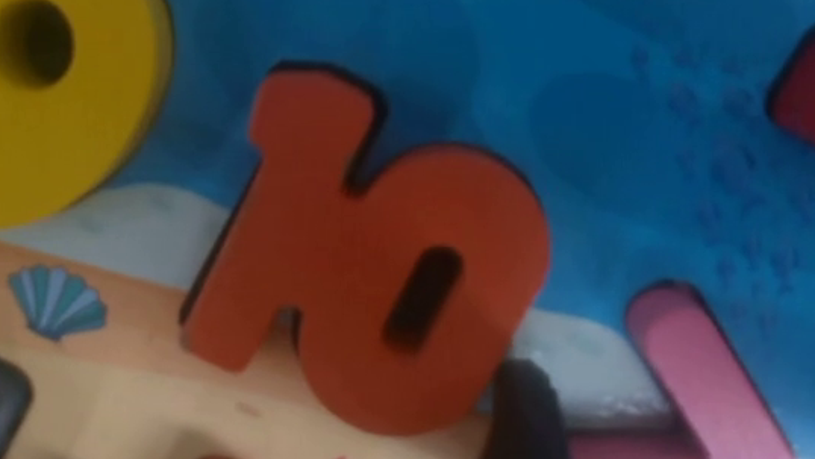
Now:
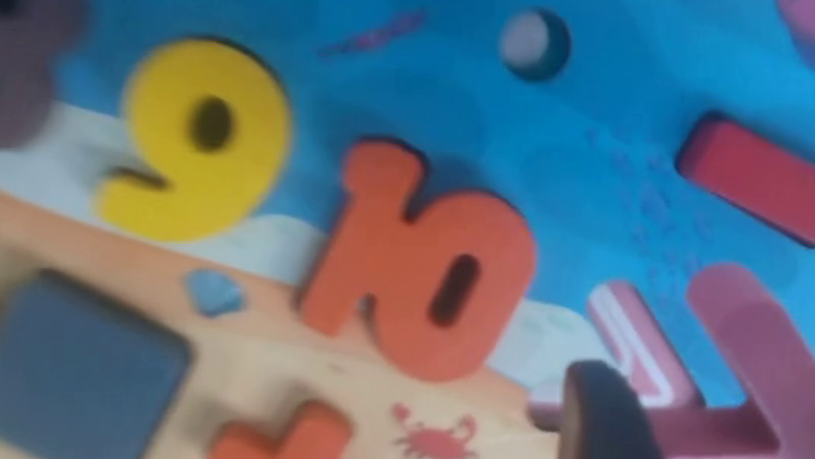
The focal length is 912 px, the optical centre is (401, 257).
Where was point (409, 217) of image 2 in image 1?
[354, 188]
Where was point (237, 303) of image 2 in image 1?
[94, 317]
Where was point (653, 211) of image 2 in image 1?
[727, 179]
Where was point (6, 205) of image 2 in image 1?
out of view
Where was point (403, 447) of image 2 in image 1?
out of view
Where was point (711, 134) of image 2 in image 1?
out of view
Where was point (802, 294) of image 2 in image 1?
out of view
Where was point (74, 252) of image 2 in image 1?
out of view
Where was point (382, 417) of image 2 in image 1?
out of view
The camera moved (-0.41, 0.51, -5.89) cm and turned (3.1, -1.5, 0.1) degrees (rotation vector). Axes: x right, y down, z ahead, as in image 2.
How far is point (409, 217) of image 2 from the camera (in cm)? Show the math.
In image 1: (354, 188)
Lens distortion: small
Without the rotation = (354, 188) rotated by (-3.1, 1.5, -0.1) degrees = (378, 238)
Disparity in x = 378 − 409 = -31 px
Pixels from centre = 378 − 401 = -23 px
Depth = (focal length × move right − pixels from centre × move ahead) ÷ disparity = (912 × (-0.41) − (-23) × (-5.89)) ÷ (-31) = (-373.92 − 135.47) ÷ (-31) = -509.39 ÷ (-31) = 16.4 cm
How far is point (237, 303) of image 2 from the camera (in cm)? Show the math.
In image 1: (94, 317)
Lens distortion: small
Without the rotation = (94, 317) rotated by (-3.1, 1.5, -0.1) degrees = (119, 367)
Disparity in x = 119 − 237 = -118 px
Pixels from centre = 119 − 401 = -282 px
Depth = (focal length × move right − pixels from centre × move ahead) ÷ disparity = (912 × (-0.41) − (-282) × (-5.89)) ÷ (-118) = (-373.92 − 1660.98) ÷ (-118) = -2034.9 ÷ (-118) = 17.2 cm
